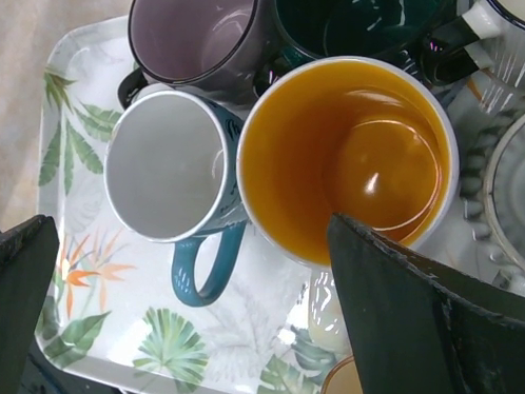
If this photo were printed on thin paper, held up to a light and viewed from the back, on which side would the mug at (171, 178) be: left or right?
right
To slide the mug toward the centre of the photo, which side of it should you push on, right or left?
left
